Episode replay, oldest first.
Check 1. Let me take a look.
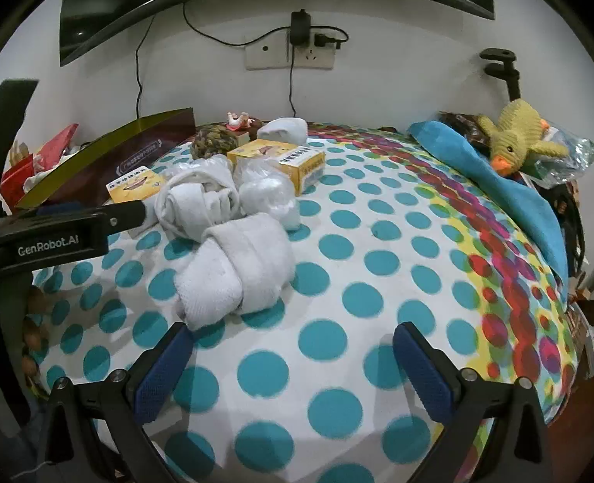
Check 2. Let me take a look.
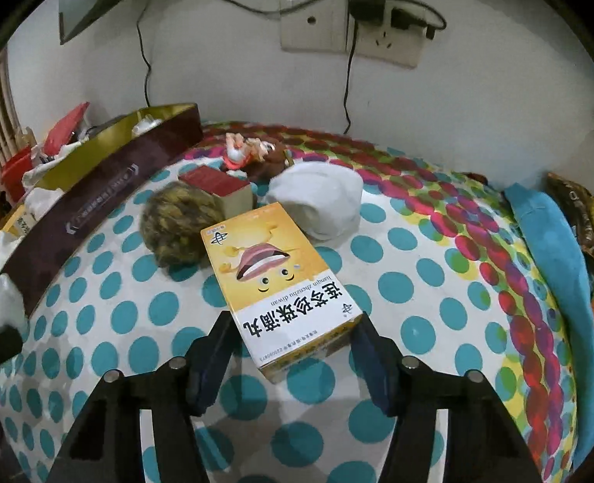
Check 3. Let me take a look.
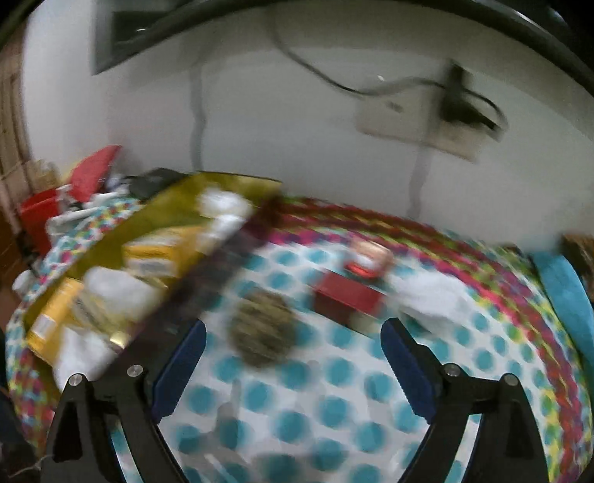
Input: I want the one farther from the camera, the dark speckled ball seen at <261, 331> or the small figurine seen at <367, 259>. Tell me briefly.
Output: The more distant is the small figurine.
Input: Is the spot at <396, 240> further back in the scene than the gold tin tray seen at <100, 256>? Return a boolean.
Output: true
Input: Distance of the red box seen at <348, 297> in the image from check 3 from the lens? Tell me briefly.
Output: The depth is 7.3 inches.
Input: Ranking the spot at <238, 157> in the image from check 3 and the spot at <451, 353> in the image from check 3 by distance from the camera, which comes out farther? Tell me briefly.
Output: The spot at <238, 157> in the image from check 3 is further away.
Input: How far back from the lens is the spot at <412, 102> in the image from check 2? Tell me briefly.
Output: Its depth is about 9.1 inches.
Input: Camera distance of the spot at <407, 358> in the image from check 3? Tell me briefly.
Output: That's 3.0 inches.
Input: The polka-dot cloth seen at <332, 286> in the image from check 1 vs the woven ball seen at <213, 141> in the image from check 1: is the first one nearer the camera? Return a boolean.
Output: true
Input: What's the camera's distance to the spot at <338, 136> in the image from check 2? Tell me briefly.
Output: 11.7 inches from the camera.
